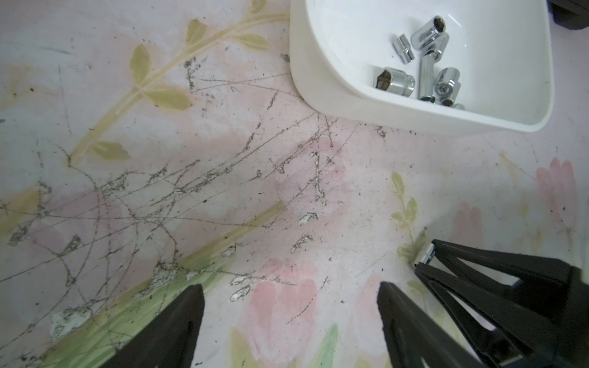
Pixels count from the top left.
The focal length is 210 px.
the small socket at (402, 45) sideways correction: right: 11.7 cm
the stubby socket at (393, 81) horizontal offset from tool tip: right: 9.2 cm
the small socket at (402, 45) along-axis offset from the fingertips: 19.2 cm
the stubby socket at (393, 81) distance from viewpoint: 18.4 cm
vertical error from the gripper's centerline to the small socket at (402, 45), wrist view: up: 10.8 cm
